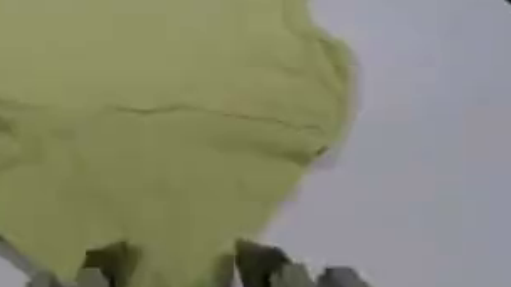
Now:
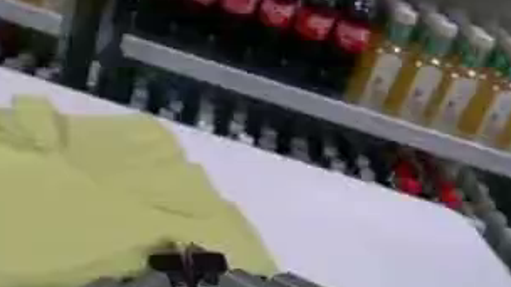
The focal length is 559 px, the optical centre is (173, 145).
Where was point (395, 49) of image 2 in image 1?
out of view
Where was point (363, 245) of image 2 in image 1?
out of view
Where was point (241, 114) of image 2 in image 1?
out of view
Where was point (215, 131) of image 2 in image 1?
out of view
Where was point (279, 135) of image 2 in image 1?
out of view
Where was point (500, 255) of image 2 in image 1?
out of view
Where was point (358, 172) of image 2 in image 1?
out of view
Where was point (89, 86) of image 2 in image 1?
out of view
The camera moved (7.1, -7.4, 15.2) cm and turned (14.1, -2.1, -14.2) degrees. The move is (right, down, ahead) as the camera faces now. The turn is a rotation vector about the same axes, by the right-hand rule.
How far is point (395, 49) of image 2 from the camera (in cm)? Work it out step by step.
Same point in image 1: out of view, so can't triangulate
Depth ~ 99.8 cm
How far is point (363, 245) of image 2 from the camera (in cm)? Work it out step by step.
Same point in image 1: out of view, so can't triangulate
Depth ~ 43.7 cm
